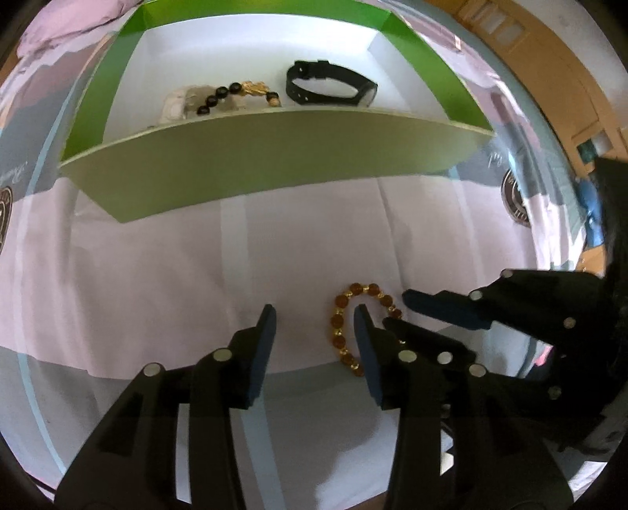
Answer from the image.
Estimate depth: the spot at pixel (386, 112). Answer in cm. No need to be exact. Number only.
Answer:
10
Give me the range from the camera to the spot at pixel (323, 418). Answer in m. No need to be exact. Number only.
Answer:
0.12
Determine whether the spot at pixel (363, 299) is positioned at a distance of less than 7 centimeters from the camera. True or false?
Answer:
false
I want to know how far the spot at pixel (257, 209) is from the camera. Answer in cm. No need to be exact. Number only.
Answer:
14
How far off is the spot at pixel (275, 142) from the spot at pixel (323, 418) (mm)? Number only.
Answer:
155
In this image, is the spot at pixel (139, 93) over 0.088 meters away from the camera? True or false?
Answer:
true
